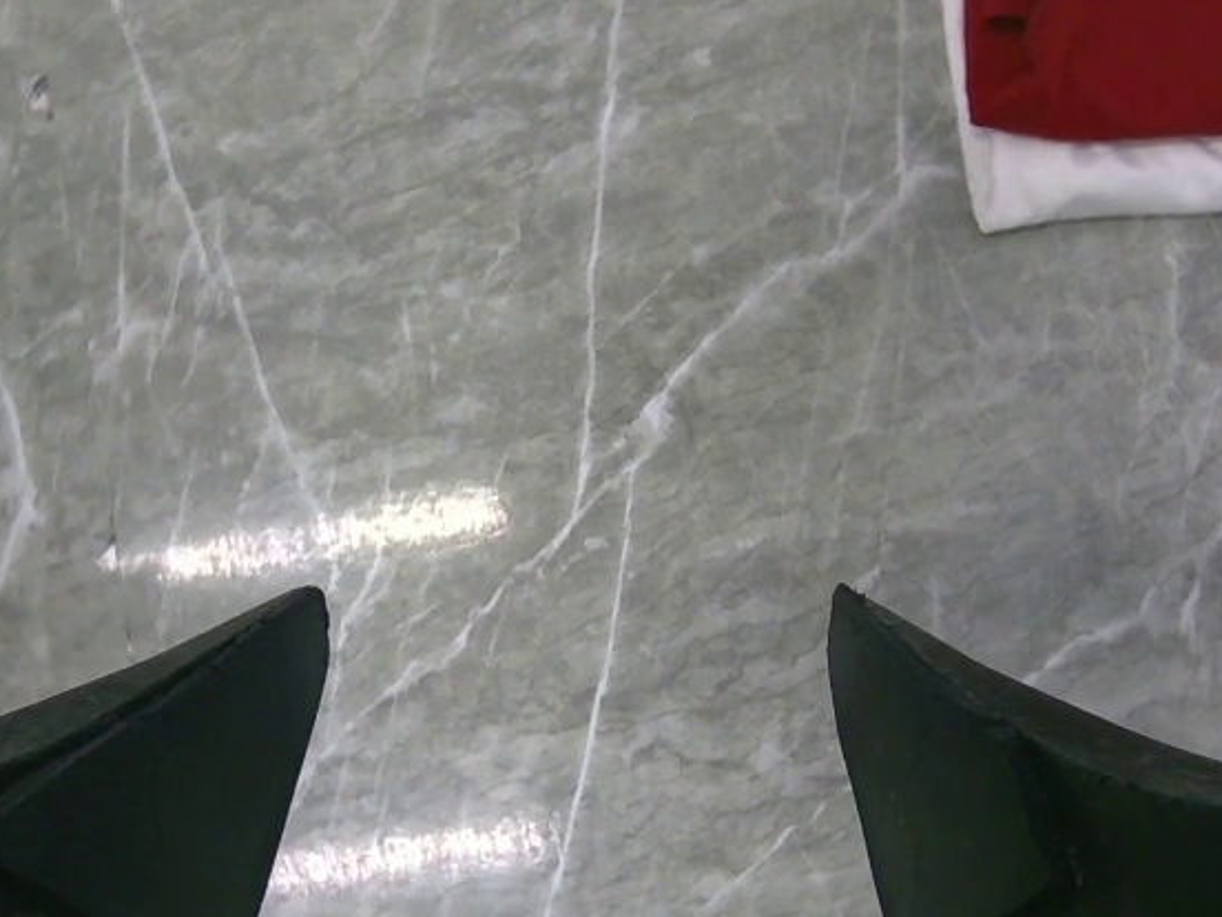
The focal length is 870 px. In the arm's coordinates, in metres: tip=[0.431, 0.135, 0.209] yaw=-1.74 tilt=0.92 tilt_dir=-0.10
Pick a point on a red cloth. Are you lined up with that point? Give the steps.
Red cloth: at (1070, 56)
Spot straight below the gripper: (641, 573)
Error right in the image ≈ 0.148 m
Error up in the image ≈ 0.174 m
Image right, in the arm's axes = (cos(yaw), sin(yaw)) = (cos(-1.74), sin(-1.74)) = (-0.168, -0.986)
Image up, in the arm's axes = (-sin(yaw), cos(yaw)) = (0.986, -0.168)
Move = error right · image right + error up · image up = 0.148 · (-0.168, -0.986) + 0.174 · (0.986, -0.168) = (0.147, -0.175) m
Target = tip + move = (0.431, 0.135) + (0.147, -0.175) = (0.578, -0.040) m
Length of the move = √(0.147² + (-0.175)²) = 0.229 m
Lined up (within 0.02 m)? 0.229 ≥ 0.02, so no
